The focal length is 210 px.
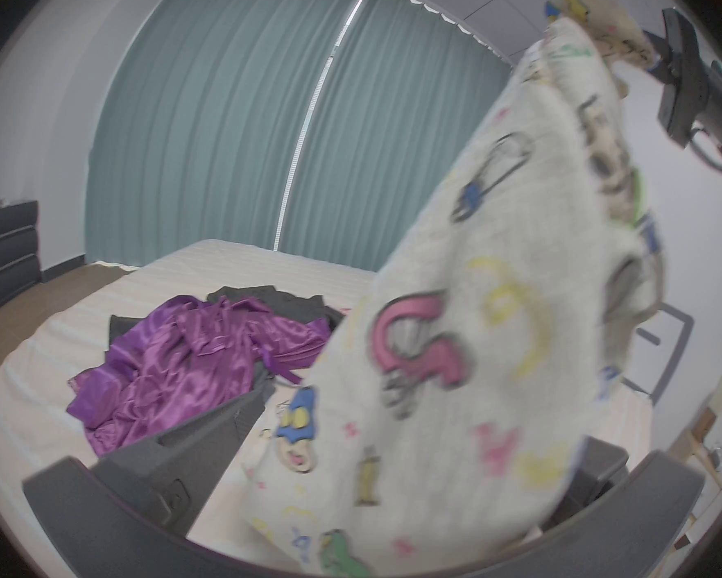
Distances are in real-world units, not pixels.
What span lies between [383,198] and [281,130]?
840 millimetres

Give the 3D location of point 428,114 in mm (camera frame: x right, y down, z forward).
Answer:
(523, -1343, 1305)

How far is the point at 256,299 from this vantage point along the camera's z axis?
0.326 metres

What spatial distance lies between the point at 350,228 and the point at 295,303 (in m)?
1.206

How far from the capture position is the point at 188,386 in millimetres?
157

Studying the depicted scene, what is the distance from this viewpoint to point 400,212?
1.544 meters

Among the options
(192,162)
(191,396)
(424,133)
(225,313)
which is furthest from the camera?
(424,133)

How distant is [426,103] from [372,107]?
0.453 metres

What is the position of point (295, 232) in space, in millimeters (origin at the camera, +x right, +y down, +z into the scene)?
(-449, -388, 1383)

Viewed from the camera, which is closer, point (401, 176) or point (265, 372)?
point (265, 372)

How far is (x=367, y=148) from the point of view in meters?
1.308

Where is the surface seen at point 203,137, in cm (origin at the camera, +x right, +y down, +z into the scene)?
(-101.9, -98.2, 98.7)

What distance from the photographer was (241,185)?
117.9 centimetres

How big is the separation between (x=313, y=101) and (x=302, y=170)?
0.487 m

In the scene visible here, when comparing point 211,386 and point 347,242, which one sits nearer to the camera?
point 211,386

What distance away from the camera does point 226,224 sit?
48.69 inches

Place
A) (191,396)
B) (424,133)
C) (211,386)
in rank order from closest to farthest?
(191,396)
(211,386)
(424,133)

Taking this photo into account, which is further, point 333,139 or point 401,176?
point 401,176

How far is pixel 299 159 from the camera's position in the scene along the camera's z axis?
4.007 ft

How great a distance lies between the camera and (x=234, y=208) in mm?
1218

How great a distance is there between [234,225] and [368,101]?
4.127ft

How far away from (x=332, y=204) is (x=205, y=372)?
4.528 feet

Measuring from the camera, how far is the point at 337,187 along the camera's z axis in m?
1.357
